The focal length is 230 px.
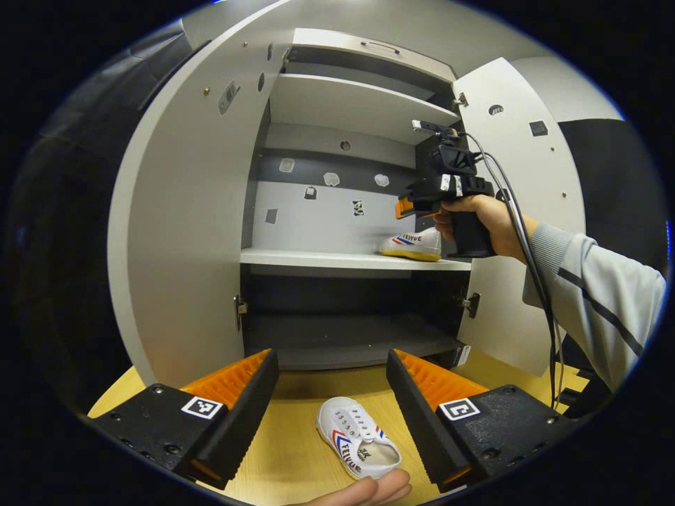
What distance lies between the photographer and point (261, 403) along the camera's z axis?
97mm

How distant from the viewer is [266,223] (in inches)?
22.44

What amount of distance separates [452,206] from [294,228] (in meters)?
0.422

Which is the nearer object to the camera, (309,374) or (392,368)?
(392,368)

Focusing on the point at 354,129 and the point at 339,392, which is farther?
the point at 354,129

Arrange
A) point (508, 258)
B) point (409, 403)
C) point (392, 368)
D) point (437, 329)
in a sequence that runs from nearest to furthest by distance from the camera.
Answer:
point (409, 403), point (392, 368), point (508, 258), point (437, 329)

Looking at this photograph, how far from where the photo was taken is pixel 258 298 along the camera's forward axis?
1.794 feet

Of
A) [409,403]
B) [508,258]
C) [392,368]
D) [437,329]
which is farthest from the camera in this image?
[437,329]

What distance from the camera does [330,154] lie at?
1.953ft

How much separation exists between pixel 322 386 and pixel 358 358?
0.464ft

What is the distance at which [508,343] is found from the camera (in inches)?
11.80

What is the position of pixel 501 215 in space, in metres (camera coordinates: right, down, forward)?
(0.191, -0.050, 0.207)

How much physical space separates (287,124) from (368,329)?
66.9 centimetres

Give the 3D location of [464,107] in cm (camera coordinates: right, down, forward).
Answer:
(33.7, -43.7, 39.9)

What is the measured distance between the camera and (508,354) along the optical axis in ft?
0.953

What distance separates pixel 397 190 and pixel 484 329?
49.5cm

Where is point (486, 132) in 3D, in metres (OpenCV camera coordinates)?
(0.339, -0.312, 0.353)

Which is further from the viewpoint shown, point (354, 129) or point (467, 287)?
point (354, 129)

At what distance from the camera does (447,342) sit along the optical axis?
412mm

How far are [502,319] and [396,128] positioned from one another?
63.8cm

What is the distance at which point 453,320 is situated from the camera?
45.6 centimetres

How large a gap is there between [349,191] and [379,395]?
1.915ft

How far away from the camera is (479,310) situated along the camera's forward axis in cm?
38.8
